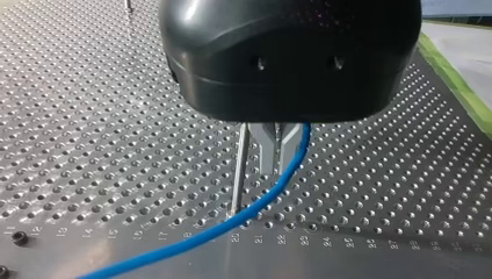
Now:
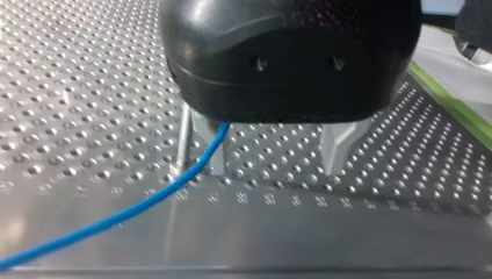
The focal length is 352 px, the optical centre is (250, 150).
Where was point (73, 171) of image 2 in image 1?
[156, 219]
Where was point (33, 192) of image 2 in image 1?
[130, 237]
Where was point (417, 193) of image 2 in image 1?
[440, 233]
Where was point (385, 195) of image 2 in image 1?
[409, 236]
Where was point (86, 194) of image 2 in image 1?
[166, 239]
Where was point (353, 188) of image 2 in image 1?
[380, 230]
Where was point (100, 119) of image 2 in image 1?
[173, 170]
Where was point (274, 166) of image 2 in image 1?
[310, 209]
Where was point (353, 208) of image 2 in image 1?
[377, 249]
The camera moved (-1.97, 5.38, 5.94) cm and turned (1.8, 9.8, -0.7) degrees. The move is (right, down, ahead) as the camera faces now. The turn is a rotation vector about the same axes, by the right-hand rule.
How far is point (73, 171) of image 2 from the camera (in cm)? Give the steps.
In image 1: (156, 219)
Lens distortion: small
Without the rotation = (156, 219) rotated by (-1.8, -9.8, 0.7) degrees = (86, 234)
Parallax in y = 234 - 171 = 63 px
Pixels from centre = 234 - 150 = 84 px
Depth = (focal length · move down - pixels from centre · move ahead) / parallax = (352 · 5.38 - 84 · 5.94) / 63 = (1893.76 - 498.96) / 63 = 1394.8 / 63 = 22.1 cm
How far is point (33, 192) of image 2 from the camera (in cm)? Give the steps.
In image 1: (130, 237)
Lens distortion: small
Without the rotation = (130, 237) rotated by (-1.8, -9.8, 0.7) degrees = (55, 254)
Parallax in y = 254 - 192 = 62 px
Pixels from centre = 254 - 150 = 104 px
Depth = (focal length · move down - pixels from centre · move ahead) / parallax = (352 · 5.38 - 104 · 5.94) / 62 = (1893.76 - 617.76) / 62 = 1276 / 62 = 20.6 cm
